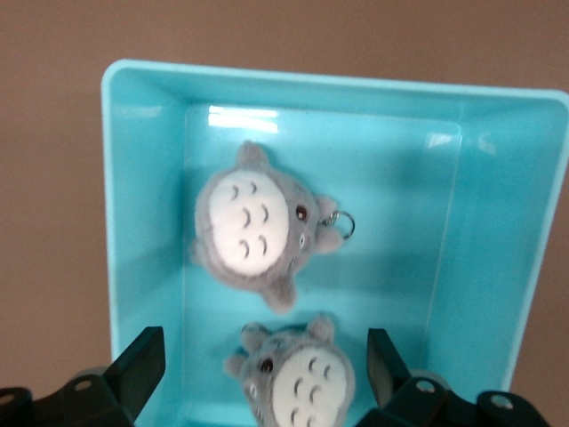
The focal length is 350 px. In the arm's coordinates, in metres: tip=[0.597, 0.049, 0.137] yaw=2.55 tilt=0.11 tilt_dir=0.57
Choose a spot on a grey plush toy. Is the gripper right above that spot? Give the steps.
Grey plush toy: pixel (260, 226)
Where the gripper would land: (276, 290)
Offset right in the picture ≈ -0.009 m
Offset up in the picture ≈ 0.046 m
Picture right, in the arm's axes = (cos(yaw), sin(yaw)) = (cos(2.55), sin(2.55)) = (-0.830, 0.558)
Picture up, in the arm's axes = (-sin(yaw), cos(yaw)) = (-0.558, -0.830)
Move = offset right * picture right + offset up * picture up = -0.009 * (-0.830, 0.558) + 0.046 * (-0.558, -0.830) = (-0.018, -0.043) m
New position = tip + move = (0.597, 0.049) + (-0.018, -0.043) = (0.579, 0.006) m
Distance to move = sqrt((-0.018)^2 + (-0.043)^2) = 0.047 m
Lined up (within 0.02 m)? 0.047 >= 0.02, so no
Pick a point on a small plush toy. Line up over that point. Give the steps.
Small plush toy: pixel (297, 380)
Where the gripper would land: (276, 290)
Offset right in the picture ≈ 0.013 m
Offset up in the picture ≈ -0.077 m
Picture right, in the arm's axes = (cos(yaw), sin(yaw)) = (cos(2.55), sin(2.55)) = (-0.830, 0.558)
Picture up, in the arm's axes = (-sin(yaw), cos(yaw)) = (-0.558, -0.830)
Move = offset right * picture right + offset up * picture up = 0.013 * (-0.830, 0.558) + (-0.077) * (-0.558, -0.830) = (0.032, 0.071) m
New position = tip + move = (0.597, 0.049) + (0.032, 0.071) = (0.629, 0.120) m
Distance to move = sqrt(0.032^2 + 0.071^2) = 0.078 m
Lined up already (within 0.02 m)? 0.078 >= 0.02, so no
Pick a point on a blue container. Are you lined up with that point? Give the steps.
Blue container: pixel (445, 173)
Where the gripper would land: (276, 290)
Offset right in the picture ≈ 0.133 m
Offset up in the picture ≈ 0.073 m
Picture right, in the arm's axes = (cos(yaw), sin(yaw)) = (cos(2.55), sin(2.55)) = (-0.830, 0.558)
Picture up, in the arm's axes = (-sin(yaw), cos(yaw)) = (-0.558, -0.830)
Move = offset right * picture right + offset up * picture up = 0.133 * (-0.830, 0.558) + 0.073 * (-0.558, -0.830) = (-0.151, 0.014) m
New position = tip + move = (0.597, 0.049) + (-0.151, 0.014) = (0.446, 0.063) m
Distance to move = sqrt((-0.151)^2 + 0.014^2) = 0.152 m
Lined up (within 0.02 m)? 0.152 >= 0.02, so no
